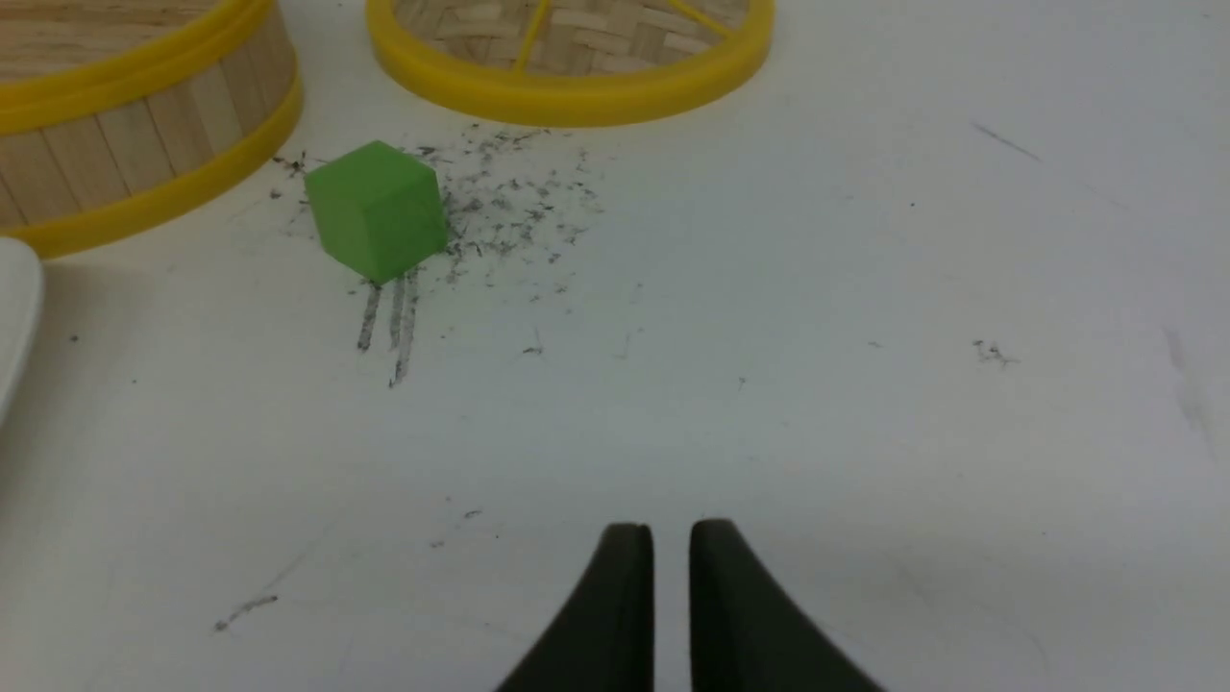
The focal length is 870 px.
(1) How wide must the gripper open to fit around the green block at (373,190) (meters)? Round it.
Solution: Approximately 0.05 m.
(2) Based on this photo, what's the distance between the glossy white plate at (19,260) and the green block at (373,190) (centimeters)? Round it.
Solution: Somewhere around 12 cm.
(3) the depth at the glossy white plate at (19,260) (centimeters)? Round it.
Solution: Approximately 29 cm.
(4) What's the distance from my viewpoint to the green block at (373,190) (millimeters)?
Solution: 313 mm from the camera.
